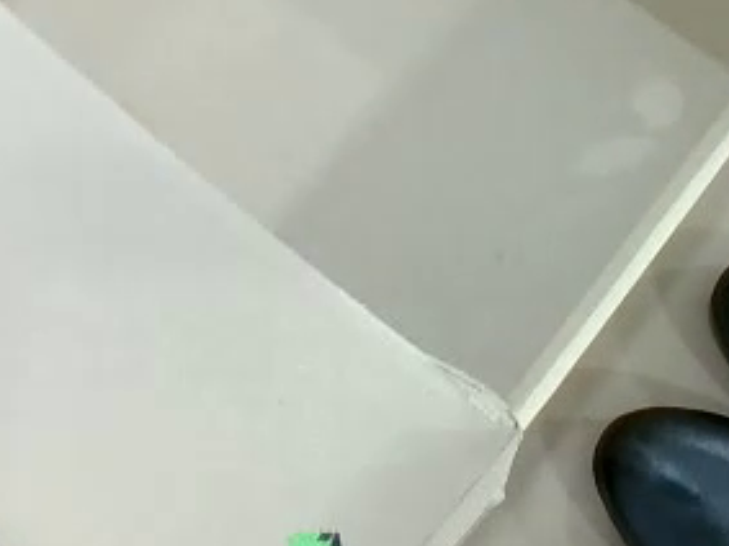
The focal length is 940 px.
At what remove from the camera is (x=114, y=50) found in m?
0.416

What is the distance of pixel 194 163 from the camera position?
400mm

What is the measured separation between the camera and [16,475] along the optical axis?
0.329 meters

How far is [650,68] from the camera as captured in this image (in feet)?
1.253

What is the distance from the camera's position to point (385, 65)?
1.304 ft

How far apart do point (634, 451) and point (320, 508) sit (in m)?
0.127

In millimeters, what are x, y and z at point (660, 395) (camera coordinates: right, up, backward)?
(115, -49, -354)

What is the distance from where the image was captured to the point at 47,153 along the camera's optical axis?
0.288m

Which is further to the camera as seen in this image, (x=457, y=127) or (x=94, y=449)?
(x=457, y=127)

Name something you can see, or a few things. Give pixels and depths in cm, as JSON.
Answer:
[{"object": "box", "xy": [400, 122], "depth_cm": 39.1}]

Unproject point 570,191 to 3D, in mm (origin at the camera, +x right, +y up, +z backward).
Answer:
(83, 33, -375)

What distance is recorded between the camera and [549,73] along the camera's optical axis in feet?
1.270

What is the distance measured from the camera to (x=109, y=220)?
0.923 ft

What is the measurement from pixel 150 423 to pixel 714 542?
0.646 ft

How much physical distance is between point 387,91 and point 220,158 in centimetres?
7.7

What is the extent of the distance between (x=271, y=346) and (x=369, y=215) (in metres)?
0.133

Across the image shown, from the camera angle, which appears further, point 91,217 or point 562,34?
point 562,34
